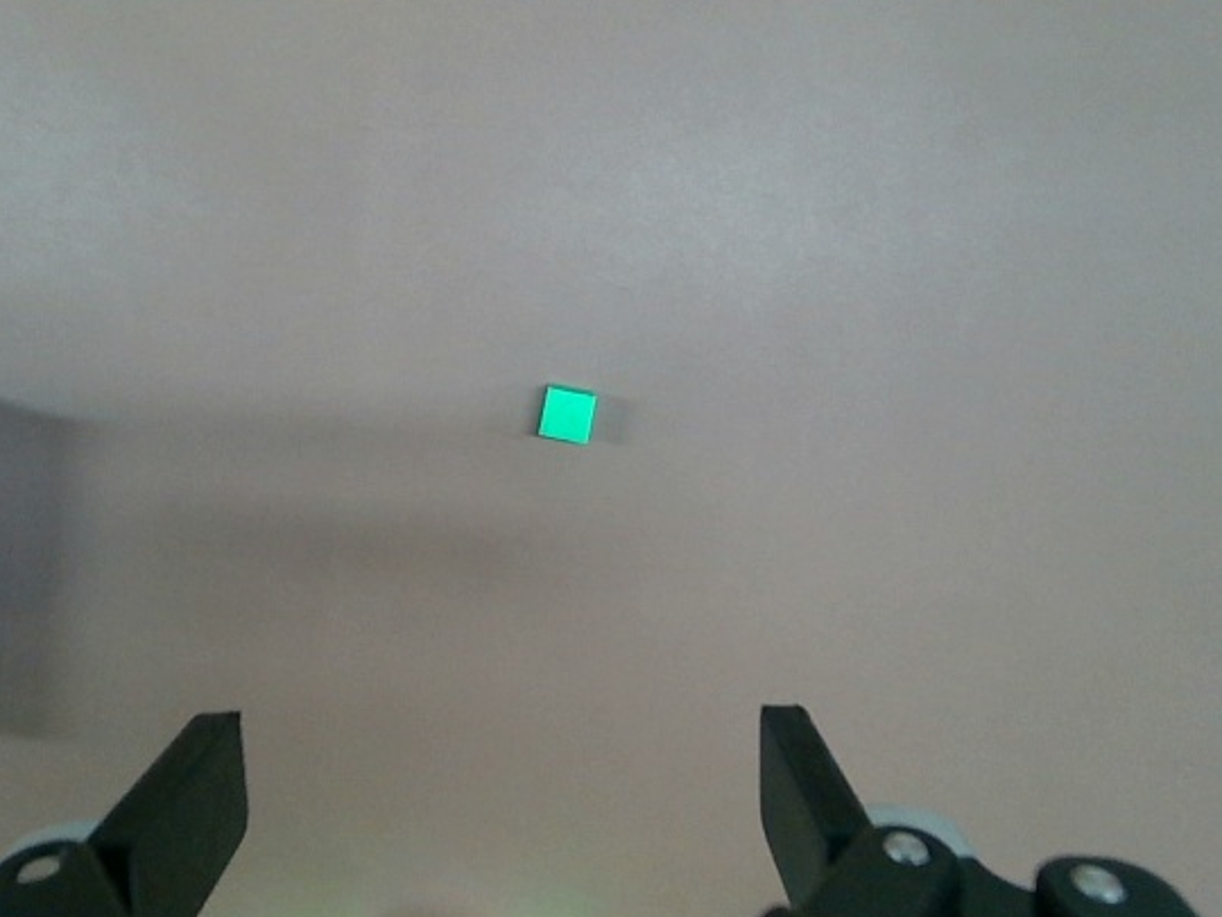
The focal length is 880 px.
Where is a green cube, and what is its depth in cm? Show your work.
Pixel: (569, 413)
Endpoints: (563, 441), (573, 387)
Size in the image = √((573 − 563)² + (441 − 387)²) = 55 px
Real size ≈ 3.8 cm
Distance = focal length × real size / size in the image = 880 × 3.8 / 55 = 60.8 cm
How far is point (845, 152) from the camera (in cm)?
62.0
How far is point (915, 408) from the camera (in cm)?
64.2
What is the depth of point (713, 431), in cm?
65.0
